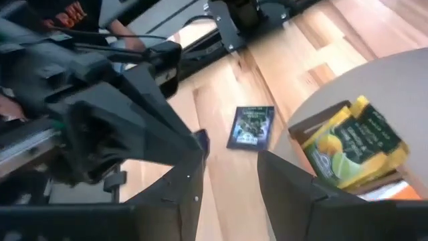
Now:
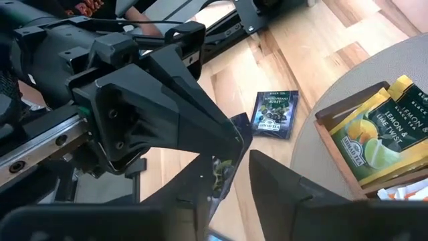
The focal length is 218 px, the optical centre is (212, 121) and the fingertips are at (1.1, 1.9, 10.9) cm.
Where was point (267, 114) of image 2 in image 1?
[246, 128]
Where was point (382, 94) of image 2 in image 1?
[344, 112]
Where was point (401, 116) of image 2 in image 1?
[360, 131]
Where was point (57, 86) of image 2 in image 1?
[34, 100]
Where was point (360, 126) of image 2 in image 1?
[328, 141]
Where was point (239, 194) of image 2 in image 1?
[217, 203]
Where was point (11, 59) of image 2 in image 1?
out of view
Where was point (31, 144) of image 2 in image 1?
[5, 154]
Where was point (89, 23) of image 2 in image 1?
[69, 41]
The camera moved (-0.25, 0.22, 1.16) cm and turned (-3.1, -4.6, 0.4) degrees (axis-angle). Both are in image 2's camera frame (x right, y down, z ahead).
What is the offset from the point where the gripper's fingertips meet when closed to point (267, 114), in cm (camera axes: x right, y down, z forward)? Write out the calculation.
Same point in image 1: (246, 128)
Lens distortion: small
With the camera's turn undone = (246, 128) rotated by (3.1, 4.6, -0.4) degrees = (264, 116)
Shift in x = 264 - 267 = -3 px, too small to triangulate
Depth by eye ≈ 32.3 cm
Right of the camera ≈ 8.3 cm
Down from the camera ≈ -1.1 cm
From the fingertips = (right, down, depth) - fingertips = (8.3, -1.1, 32.3) - (1.1, 1.9, 10.9) = (7.2, -3.0, 21.4) cm
Between the fingers? no
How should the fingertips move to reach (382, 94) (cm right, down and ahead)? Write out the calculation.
Same point in image 1: (344, 112)
Lens distortion: small, but the point shifts too little to triangulate reliably
Depth by eye ≈ 19.7 cm
Right of the camera ≈ 15.6 cm
Down from the camera ≈ -2.5 cm
From the fingertips = (right, down, depth) - fingertips = (15.6, -2.5, 19.7) - (1.1, 1.9, 10.9) = (14.5, -4.4, 8.8) cm
Between the fingers? no
